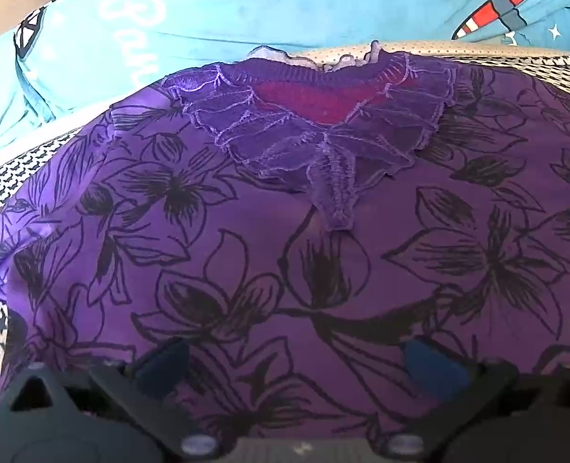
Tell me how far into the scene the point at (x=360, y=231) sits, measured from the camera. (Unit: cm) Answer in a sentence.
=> The picture puts the point at (x=360, y=231) at a depth of 19.1 cm.
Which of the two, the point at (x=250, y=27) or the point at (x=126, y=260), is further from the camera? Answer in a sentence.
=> Of the point at (x=250, y=27) and the point at (x=126, y=260), the one with the larger depth is the point at (x=250, y=27).
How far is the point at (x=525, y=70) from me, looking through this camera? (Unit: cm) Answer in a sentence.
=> The range from the camera to the point at (x=525, y=70) is 33.0 cm.
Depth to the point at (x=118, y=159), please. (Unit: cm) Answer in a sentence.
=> The point at (x=118, y=159) appears at a camera distance of 25.6 cm.
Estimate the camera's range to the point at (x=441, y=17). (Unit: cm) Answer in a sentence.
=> Along the camera's viewing axis, the point at (x=441, y=17) is 36.2 cm out.
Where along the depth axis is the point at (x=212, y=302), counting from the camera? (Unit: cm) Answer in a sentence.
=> The camera depth at the point at (x=212, y=302) is 17.3 cm.
